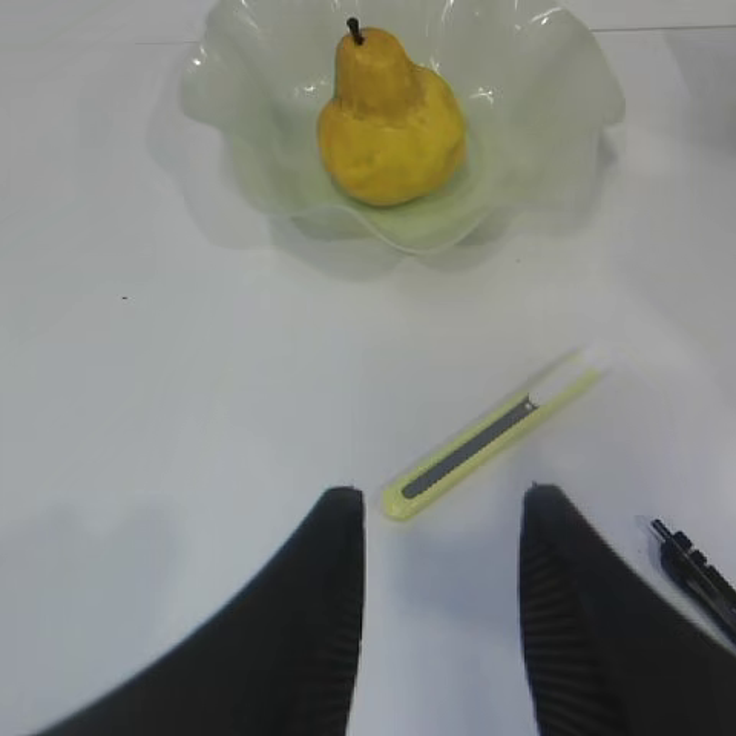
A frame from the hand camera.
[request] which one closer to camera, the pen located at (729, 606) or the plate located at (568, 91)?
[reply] The pen is the nearer one.
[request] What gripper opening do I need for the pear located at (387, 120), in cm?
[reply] Around 6.9 centimetres across.
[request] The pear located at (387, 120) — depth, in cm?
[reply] Close to 35.3 centimetres.
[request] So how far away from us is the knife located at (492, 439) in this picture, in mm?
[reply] Estimated at 325 millimetres.
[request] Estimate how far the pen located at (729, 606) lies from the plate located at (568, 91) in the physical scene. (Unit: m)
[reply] I get 0.264 metres.
